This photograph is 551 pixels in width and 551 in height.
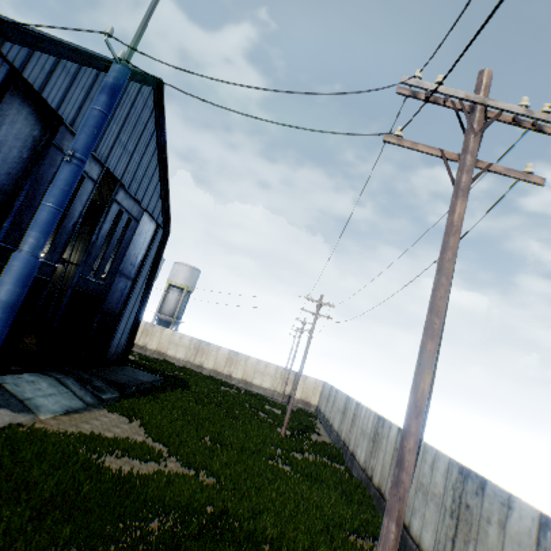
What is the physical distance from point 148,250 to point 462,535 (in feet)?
84.0

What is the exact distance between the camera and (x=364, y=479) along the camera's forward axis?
23587mm

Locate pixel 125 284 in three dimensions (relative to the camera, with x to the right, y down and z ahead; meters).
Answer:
(-10.30, 0.42, 30.33)

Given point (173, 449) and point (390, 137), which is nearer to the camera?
point (390, 137)

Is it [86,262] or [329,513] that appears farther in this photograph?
[86,262]

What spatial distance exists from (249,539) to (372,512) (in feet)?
23.7

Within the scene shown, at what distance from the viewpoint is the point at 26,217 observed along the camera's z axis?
17462 millimetres

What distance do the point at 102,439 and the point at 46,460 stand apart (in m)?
4.16

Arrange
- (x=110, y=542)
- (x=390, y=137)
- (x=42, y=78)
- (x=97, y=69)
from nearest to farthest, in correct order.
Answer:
(x=390, y=137)
(x=110, y=542)
(x=42, y=78)
(x=97, y=69)

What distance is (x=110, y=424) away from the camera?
2057 cm

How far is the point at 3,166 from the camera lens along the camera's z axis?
1606 cm

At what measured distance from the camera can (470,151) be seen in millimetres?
5887

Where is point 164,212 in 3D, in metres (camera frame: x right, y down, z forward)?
(-8.46, -4.98, 32.96)

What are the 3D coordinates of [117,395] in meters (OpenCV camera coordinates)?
(-8.99, 6.63, 25.97)

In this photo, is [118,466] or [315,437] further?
[315,437]

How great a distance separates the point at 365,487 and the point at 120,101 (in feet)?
74.7

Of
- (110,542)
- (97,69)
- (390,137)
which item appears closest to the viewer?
(390,137)

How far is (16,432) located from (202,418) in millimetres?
13111

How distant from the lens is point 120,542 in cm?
1109

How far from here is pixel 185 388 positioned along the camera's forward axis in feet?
121

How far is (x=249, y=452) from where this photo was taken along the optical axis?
73.7 ft

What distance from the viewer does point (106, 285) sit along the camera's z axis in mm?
26991

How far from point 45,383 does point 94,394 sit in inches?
132
